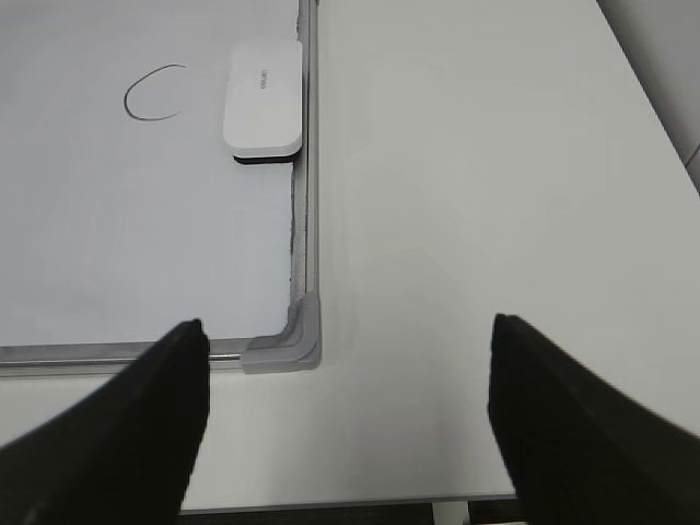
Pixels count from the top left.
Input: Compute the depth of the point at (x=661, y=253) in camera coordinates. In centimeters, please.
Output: Approx. 36.9 cm.
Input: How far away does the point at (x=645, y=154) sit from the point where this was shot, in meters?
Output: Approx. 0.423 m.
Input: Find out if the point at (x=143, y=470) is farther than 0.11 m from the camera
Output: No.
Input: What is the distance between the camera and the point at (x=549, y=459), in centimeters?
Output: Approx. 9.2 cm.
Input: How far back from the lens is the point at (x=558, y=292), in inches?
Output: Approx. 14.0 in.
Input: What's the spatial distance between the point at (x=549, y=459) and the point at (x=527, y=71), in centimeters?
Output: Approx. 45.6 cm.
